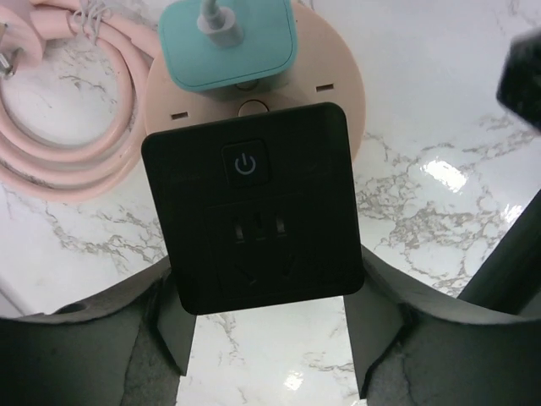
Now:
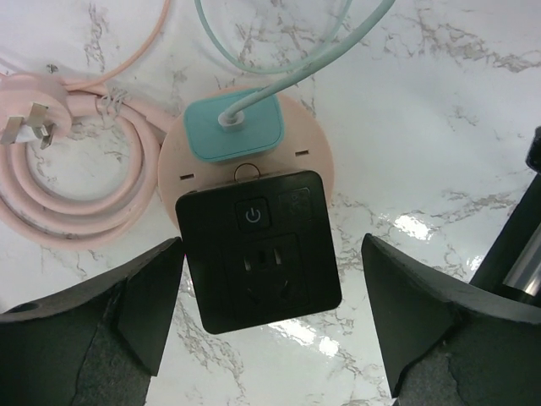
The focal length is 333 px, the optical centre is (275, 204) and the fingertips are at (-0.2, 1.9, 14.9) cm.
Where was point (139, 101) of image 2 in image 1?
[121, 17]
